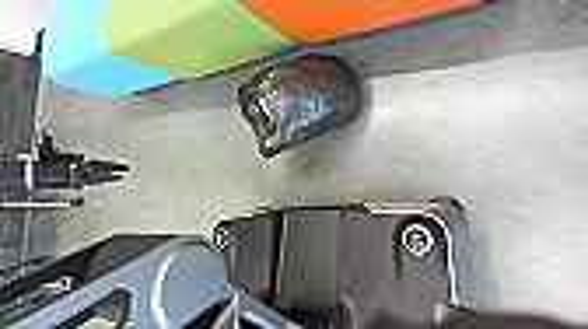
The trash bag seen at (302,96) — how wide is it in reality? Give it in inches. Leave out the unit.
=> 8.6
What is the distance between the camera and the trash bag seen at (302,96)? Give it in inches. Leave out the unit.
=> 34.2
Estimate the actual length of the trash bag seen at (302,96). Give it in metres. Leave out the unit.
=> 0.358
